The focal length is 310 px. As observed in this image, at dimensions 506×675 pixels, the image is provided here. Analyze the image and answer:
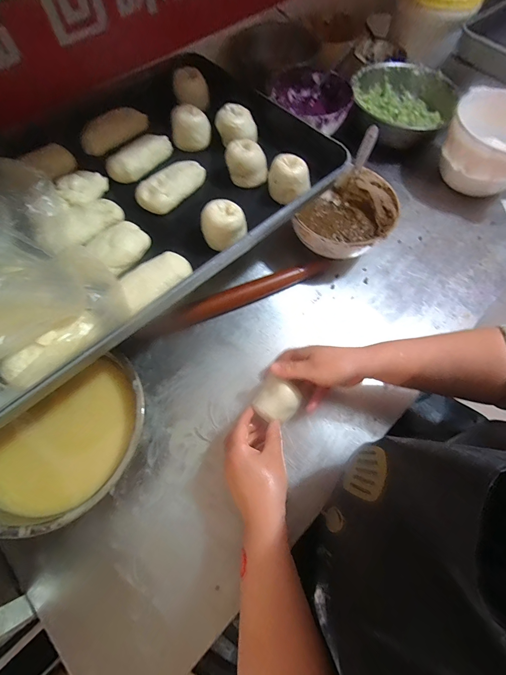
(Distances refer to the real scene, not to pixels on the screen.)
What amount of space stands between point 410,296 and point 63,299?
52.0 cm

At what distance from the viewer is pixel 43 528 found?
316 millimetres

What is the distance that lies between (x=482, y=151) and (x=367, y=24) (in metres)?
0.738

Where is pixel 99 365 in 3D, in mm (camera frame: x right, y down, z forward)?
(-203, 37, 408)

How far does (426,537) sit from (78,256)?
1.396 feet

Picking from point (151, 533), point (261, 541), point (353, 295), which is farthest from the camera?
point (353, 295)

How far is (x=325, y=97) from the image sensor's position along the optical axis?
2.242ft

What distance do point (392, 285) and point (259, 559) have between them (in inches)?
18.09

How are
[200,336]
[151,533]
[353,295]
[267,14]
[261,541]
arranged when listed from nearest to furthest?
[261,541] → [151,533] → [200,336] → [353,295] → [267,14]

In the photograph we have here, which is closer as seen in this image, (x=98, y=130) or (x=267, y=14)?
(x=98, y=130)

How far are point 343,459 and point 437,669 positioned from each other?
0.249 metres

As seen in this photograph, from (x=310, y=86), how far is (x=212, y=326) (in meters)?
0.607

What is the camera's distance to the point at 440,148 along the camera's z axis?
2.039ft

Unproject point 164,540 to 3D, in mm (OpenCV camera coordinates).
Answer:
(-109, 250, 381)

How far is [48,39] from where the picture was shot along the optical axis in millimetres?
506

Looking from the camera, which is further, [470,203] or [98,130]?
[470,203]

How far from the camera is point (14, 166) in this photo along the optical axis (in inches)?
15.33

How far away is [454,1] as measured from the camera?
676 mm

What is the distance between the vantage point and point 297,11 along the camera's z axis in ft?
2.573

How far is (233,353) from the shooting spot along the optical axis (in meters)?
0.482

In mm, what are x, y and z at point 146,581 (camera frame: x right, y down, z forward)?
(-125, 288, 364)

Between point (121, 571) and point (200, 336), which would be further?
point (200, 336)

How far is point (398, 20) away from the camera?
0.758 meters
